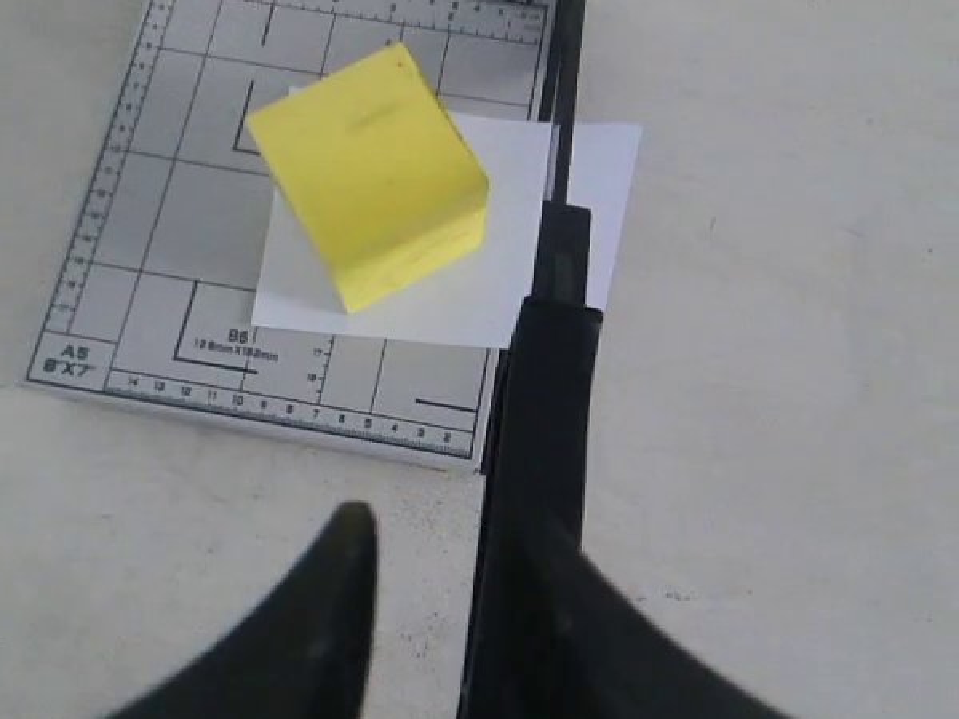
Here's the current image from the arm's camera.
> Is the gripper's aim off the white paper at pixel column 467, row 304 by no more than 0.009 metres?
No
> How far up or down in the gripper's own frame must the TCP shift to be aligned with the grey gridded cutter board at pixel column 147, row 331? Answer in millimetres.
You'd move 28 millimetres down.
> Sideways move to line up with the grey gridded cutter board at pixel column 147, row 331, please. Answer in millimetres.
I'd say 111 millimetres left.
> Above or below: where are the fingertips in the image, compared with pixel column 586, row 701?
The fingertips appear above pixel column 586, row 701 in the image.
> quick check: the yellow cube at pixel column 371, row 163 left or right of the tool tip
For the yellow cube at pixel column 371, row 163, it's left.
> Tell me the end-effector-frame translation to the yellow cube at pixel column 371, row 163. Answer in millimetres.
Move 22 millimetres left, 38 millimetres up and 159 millimetres forward.
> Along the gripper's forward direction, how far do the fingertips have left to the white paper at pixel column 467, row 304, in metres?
The white paper at pixel column 467, row 304: 0.190 metres.
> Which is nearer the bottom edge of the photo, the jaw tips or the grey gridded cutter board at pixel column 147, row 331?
The jaw tips are closer to the bottom edge than the grey gridded cutter board at pixel column 147, row 331.
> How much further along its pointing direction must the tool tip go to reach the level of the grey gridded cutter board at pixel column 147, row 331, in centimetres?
I'd say 18.6 centimetres.
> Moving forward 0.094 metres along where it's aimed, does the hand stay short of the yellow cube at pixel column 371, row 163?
Yes
